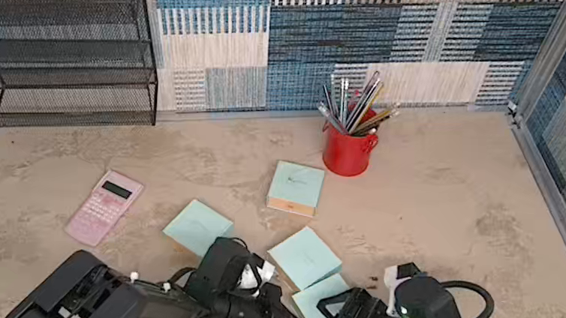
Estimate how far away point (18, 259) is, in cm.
101.5
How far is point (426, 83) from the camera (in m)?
1.232
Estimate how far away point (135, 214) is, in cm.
107.2
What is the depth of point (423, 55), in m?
1.169
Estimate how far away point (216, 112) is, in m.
1.266
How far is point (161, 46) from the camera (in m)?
1.134
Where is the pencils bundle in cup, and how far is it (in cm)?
(350, 110), 108.5 cm
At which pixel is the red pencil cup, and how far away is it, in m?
(343, 155), 1.109 m
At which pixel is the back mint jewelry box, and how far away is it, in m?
(293, 188), 1.064 m
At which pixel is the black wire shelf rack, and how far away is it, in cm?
(48, 22), 108.5 cm
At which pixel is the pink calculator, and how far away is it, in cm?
(95, 217), 104.9 cm
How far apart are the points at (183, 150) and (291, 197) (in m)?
0.256
